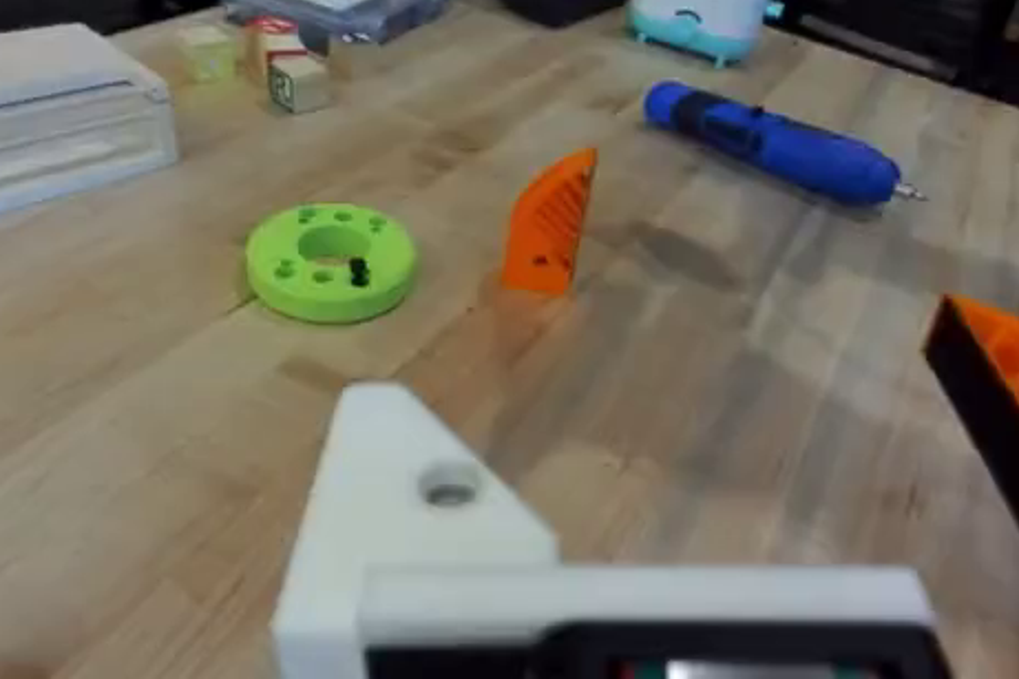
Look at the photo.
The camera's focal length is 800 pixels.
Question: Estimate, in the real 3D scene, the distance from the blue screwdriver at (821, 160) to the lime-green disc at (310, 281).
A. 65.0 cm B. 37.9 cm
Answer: B

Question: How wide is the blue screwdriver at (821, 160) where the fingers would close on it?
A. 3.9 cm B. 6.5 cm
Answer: A

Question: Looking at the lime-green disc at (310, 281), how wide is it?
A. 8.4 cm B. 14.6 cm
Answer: A

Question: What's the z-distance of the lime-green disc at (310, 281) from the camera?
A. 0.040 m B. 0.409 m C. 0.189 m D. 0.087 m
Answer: B

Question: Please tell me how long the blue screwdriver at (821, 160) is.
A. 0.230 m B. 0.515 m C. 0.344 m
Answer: A

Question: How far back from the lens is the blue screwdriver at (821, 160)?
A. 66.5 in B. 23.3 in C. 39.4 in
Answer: B

